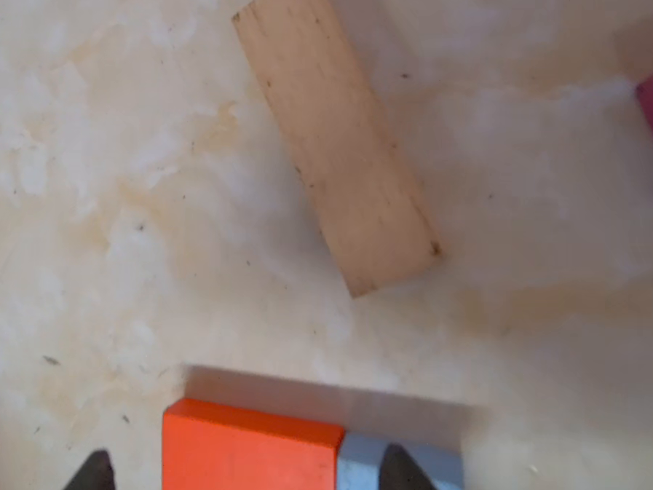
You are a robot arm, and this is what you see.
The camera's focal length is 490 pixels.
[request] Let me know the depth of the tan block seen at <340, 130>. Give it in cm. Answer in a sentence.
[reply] The camera is separated from the tan block seen at <340, 130> by 11.9 cm.
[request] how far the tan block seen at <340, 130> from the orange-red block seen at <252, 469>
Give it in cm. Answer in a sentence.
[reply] The tan block seen at <340, 130> and the orange-red block seen at <252, 469> sit about 8.5 cm from each other.
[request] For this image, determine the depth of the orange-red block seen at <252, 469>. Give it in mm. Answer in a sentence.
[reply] The camera sees the orange-red block seen at <252, 469> at a depth of 132 mm.
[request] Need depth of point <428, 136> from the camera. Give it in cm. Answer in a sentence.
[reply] Point <428, 136> lies at roughly 13.0 cm from the camera.
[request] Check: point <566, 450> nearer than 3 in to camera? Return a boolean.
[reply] False
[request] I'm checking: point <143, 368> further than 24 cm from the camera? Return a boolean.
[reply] False
